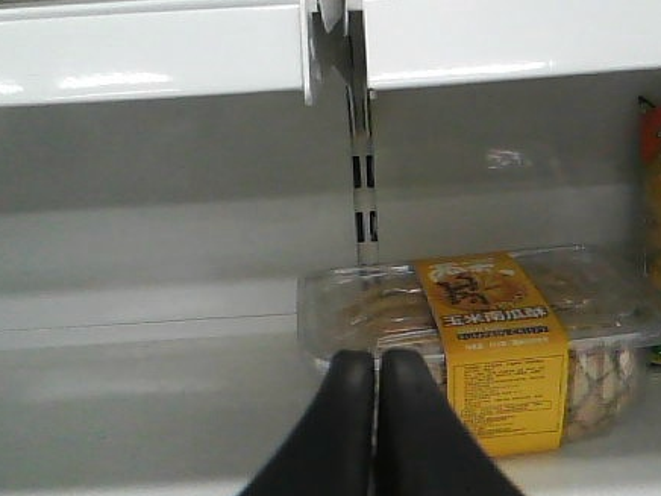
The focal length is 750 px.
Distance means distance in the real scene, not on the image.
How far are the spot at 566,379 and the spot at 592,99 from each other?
0.258 m

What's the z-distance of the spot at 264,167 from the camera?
0.628 m

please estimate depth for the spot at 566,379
0.443 m

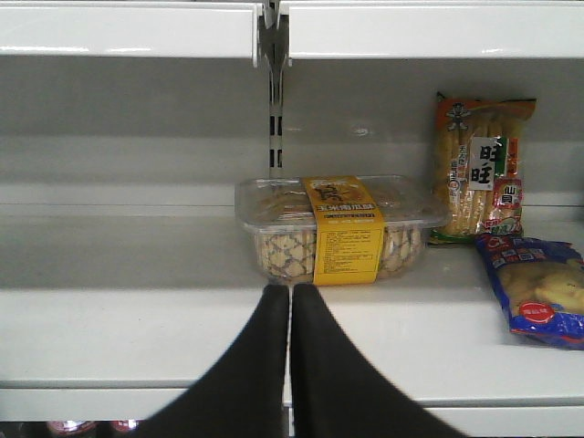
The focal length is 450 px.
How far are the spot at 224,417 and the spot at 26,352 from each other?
0.450 m

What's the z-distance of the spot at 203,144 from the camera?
0.660 m

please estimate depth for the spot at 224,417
0.062 m

